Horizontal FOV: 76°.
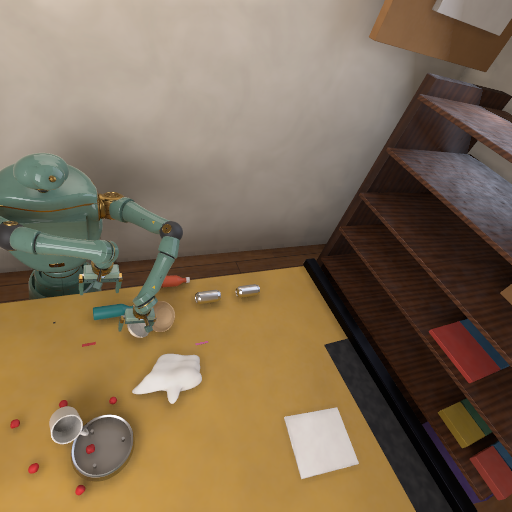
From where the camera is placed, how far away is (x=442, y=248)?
6.839 feet

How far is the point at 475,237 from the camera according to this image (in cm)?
231.6

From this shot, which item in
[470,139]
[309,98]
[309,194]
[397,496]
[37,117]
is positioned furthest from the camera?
[309,194]

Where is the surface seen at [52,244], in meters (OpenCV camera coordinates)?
(-0.643, -0.036, 1.039)

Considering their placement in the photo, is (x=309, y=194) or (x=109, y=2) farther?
(x=309, y=194)

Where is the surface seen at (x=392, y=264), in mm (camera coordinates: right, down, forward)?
(983, 61, 2366)

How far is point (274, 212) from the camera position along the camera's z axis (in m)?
2.838

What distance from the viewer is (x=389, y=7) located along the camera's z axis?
167.2 centimetres

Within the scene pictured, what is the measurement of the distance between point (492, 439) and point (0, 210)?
2806 mm

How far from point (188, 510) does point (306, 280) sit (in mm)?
1236

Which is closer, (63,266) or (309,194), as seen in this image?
(63,266)

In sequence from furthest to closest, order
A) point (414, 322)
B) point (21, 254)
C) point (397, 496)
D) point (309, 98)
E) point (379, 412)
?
point (309, 98) > point (414, 322) > point (379, 412) > point (21, 254) > point (397, 496)

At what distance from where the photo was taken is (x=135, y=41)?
157.0 cm

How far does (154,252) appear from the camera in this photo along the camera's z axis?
2654 millimetres

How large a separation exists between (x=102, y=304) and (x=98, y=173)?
36.06 inches

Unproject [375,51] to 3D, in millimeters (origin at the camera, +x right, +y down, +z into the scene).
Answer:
(755, -1291, 2075)

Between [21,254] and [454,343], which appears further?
[454,343]

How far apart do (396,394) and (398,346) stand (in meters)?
0.853

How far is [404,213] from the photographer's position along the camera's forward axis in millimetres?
2269

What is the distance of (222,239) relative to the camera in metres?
2.845

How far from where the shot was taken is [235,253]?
3.023 metres

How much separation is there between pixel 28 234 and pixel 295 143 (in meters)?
1.834

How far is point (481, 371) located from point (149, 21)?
2437 millimetres
